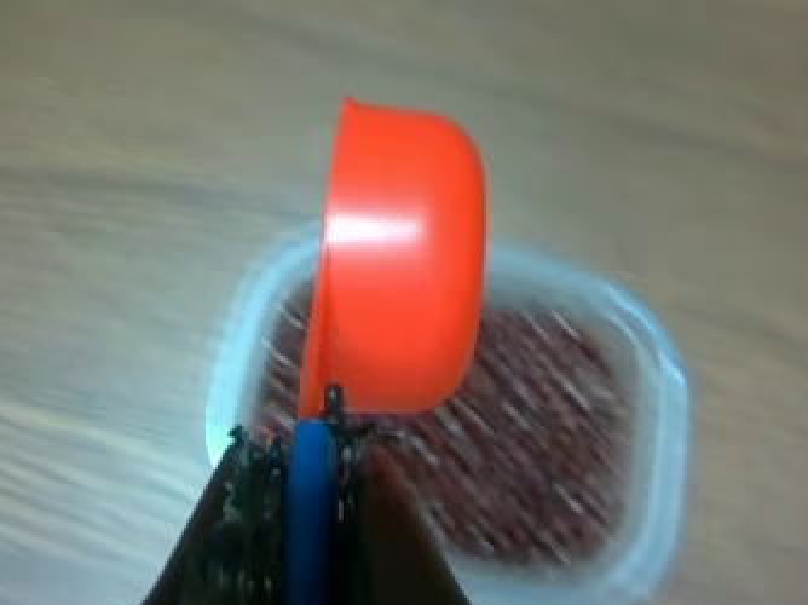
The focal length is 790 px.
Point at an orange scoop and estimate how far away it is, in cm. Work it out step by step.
Position in the image: (400, 264)
Edges: (380, 411), (422, 114)
Size in pixels = √((422 − 380)² + (411 − 114)²) = 300 px
Actual size ≈ 5.4 cm
Distance from the camera = focal length × actual size ÷ size in pixels = 790 × 5.4 ÷ 300 = 14.2 cm
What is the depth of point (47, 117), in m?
0.386
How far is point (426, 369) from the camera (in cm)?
13.5
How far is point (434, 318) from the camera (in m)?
0.131
